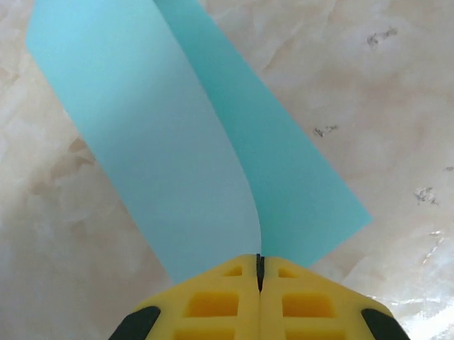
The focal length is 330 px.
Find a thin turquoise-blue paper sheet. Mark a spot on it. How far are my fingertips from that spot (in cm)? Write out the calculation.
Where the fingertips would meet: pixel (261, 274), depth: about 9.4 cm
Thin turquoise-blue paper sheet: pixel (219, 178), depth: about 16.6 cm
Forward = object depth - fingertip depth = 16.6 - 9.4 = 7.2 cm
Right of the fingertips: about -2.1 cm
Down from the fingertips: about -2.3 cm
Distance = sqrt(forward^2 + right^2 + down^2) = sqrt(7.2^2 + (-2.1)^2 + (-2.3)^2) = 7.8 cm
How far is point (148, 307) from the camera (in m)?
0.064
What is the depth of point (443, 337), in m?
0.138
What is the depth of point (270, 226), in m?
0.160
